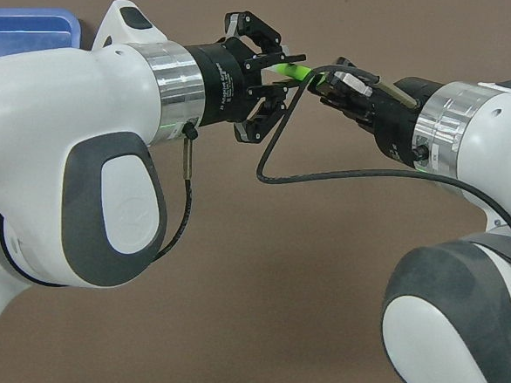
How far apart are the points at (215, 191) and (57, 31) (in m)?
0.333
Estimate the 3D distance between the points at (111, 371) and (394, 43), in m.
0.611
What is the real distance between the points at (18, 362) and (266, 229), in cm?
37.8
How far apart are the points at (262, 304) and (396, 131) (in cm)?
46.7
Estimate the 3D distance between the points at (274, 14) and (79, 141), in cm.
51.9
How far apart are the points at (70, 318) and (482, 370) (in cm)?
68.6
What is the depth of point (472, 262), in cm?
36.0
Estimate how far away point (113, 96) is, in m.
0.439
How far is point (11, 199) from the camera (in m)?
0.399
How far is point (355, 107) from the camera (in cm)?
54.9
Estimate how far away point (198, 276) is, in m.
0.848
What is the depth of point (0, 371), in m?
0.819
